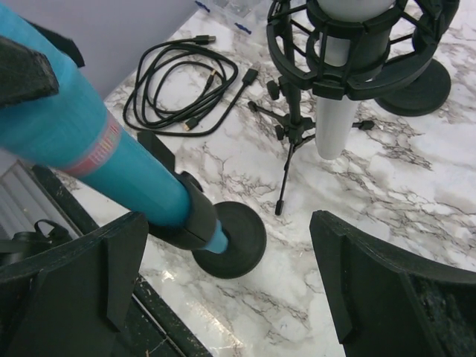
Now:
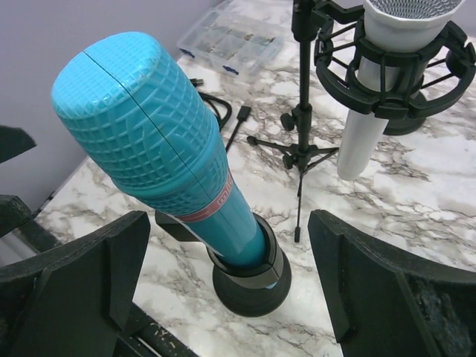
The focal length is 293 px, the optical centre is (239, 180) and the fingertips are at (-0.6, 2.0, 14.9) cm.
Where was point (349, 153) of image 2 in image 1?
[324, 132]
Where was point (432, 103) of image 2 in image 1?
[374, 83]
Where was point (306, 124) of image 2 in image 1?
[295, 95]
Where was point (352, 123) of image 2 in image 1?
[321, 99]
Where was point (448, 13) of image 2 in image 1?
out of view
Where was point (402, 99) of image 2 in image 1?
[341, 76]
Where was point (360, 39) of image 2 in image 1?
[308, 1]
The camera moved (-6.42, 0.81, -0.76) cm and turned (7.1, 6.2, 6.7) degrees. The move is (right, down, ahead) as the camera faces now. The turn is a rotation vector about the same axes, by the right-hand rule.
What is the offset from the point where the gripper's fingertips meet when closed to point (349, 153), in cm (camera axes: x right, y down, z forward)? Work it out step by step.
In image 1: (324, 132)
Lens distortion: small
Without the rotation = (324, 132) rotated by (-7.1, -6.2, -6.7) degrees = (286, 162)
Parallax in x = 286 - 349 = -63 px
Pixels from centre = 286 - 239 = 47 px
Depth = (focal length * move right - pixels from centre * move ahead) / parallax = (293 * (-6.42) - 47 * (-0.76)) / (-63) = (-1881.06 - (-35.72)) / (-63) = -1845.34 / (-63) = 29.3 cm
Right of the camera = (x - centre x) * depth / focal length = (349 - 239) * 29.3 / 293 = 11.0 cm
Down from the camera = (y - centre y) * depth / focal length = (153 - 180) * 29.3 / 293 = -2.7 cm
Offset = (right, down, depth) - fingertips = (11.0, -2.7, 29.3) - (-0.6, 2.0, 14.9) = (11.6, -4.7, 14.4) cm
Would the fingertips close on that exact spot? no
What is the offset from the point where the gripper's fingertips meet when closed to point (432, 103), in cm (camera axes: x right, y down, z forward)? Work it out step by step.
In image 1: (374, 83)
Lens distortion: small
Without the rotation = (374, 83) rotated by (-7.1, -6.2, -6.7) degrees = (324, 113)
Parallax in x = 324 - 432 = -108 px
Pixels from centre = 324 - 239 = 85 px
Depth = (focal length * move right - pixels from centre * move ahead) / parallax = (293 * (-6.42) - 85 * (-0.76)) / (-108) = (-1881.06 - (-64.6)) / (-108) = -1816.46 / (-108) = 16.8 cm
Right of the camera: about 11.2 cm
Down from the camera: about -4.5 cm
Offset = (right, down, depth) - fingertips = (11.2, -4.5, 16.8) - (-0.6, 2.0, 14.9) = (11.8, -6.5, 1.9) cm
Would the fingertips close on that exact spot? no
